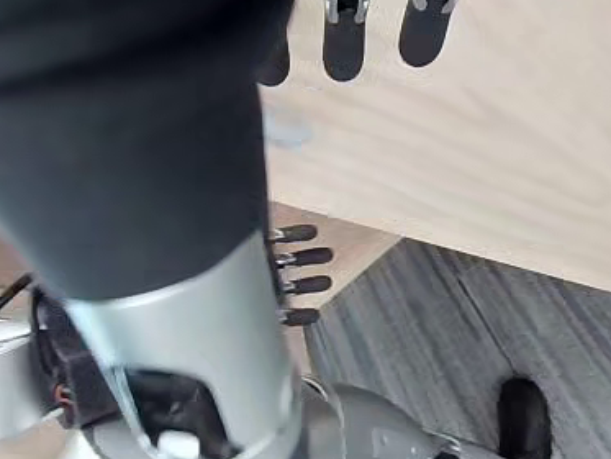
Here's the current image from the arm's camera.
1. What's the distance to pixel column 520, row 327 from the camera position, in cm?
Approx. 75 centimeters.
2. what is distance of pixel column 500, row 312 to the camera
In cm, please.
Approx. 77 centimeters.
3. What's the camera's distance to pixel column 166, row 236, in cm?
Approx. 9 centimeters.
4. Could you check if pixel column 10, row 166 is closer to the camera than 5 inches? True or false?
True.
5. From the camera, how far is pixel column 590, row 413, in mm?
Approx. 669 millimeters.
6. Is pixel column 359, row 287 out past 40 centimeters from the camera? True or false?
True.
